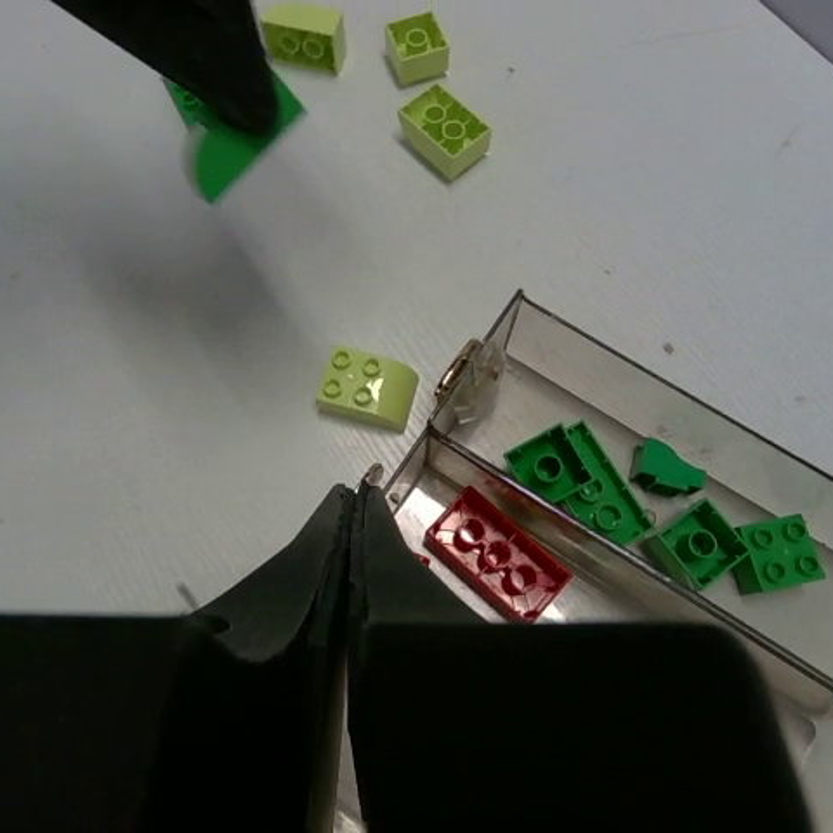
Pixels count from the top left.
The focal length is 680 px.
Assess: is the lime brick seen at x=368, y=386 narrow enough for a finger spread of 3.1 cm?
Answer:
no
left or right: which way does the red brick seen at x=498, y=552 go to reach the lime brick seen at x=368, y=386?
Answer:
left
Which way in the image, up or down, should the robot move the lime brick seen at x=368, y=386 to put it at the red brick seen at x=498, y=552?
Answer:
down
